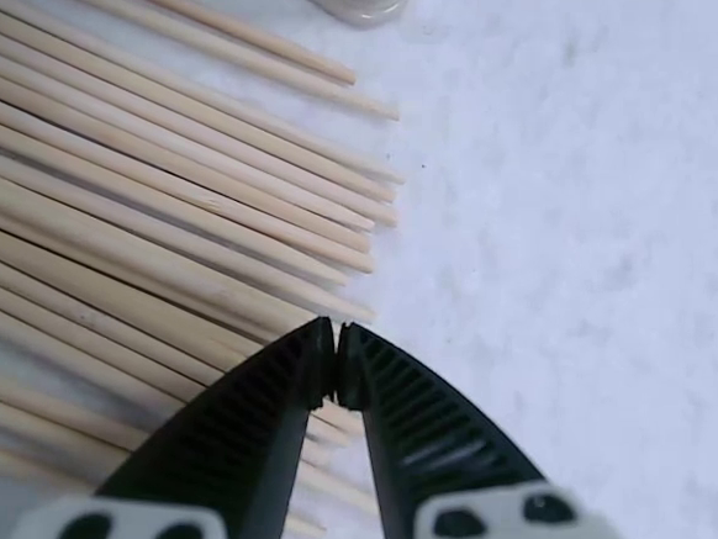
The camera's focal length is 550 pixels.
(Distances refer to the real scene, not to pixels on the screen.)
How distant is the point at (668, 244) from the point at (141, 115)? A rough figure will do. Tell me briefly.
approx 20 centimeters

Estimate how far from the lens the point at (404, 249) is. A rough figure will do. Tell me briefly.
About 19 centimeters from the camera.

depth from camera for the point at (186, 11)
A rough figure will do. Tell me briefly.
Looks like 19 centimeters.

Depth of the point at (717, 526) from the viewer? A rough figure will do. Tell me briefly.
The point at (717, 526) sits about 19 centimeters away.

From where this photo was taken, how far away is the point at (668, 244)? A rough figure will do. Tell me briefly.
Depth: 21 centimeters.

From the point at (703, 175), how far is the point at (717, 526)? A rough figure will do. Tell me briefly.
I get 13 centimeters.

